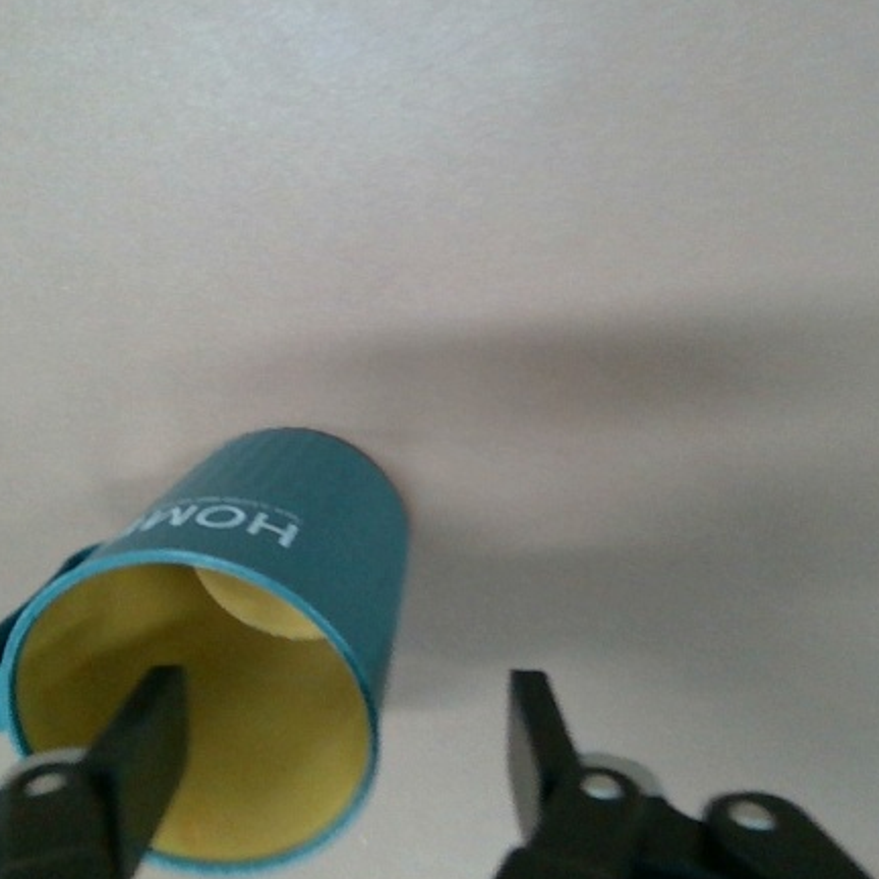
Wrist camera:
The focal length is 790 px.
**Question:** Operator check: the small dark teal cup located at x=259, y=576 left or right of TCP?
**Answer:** left

